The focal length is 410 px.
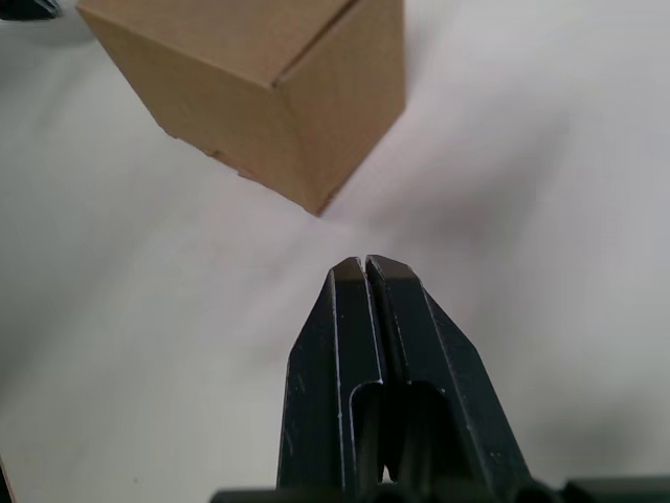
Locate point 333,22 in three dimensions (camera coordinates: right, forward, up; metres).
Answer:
(-0.001, 0.115, 0.064)

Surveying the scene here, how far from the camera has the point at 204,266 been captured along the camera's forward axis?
0.516 ft

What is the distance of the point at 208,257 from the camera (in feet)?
0.522

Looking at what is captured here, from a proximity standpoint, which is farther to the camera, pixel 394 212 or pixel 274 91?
pixel 394 212

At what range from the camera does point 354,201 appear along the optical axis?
6.30 inches

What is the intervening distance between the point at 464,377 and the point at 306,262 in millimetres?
96

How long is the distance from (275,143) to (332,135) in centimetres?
2.1

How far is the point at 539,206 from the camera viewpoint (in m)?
0.141

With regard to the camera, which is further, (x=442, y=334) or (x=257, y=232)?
(x=257, y=232)

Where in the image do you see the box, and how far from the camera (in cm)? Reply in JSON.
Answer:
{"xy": [263, 85], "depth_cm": 10.8}

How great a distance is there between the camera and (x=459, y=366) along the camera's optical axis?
6.3cm

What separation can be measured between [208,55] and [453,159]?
0.095 metres

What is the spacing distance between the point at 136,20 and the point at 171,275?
0.291ft

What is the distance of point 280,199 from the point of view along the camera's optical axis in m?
0.167

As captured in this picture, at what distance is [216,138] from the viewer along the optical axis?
16.2 cm

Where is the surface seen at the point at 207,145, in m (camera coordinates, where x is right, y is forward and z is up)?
(-0.055, 0.173, 0.044)

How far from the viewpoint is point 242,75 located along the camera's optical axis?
112mm
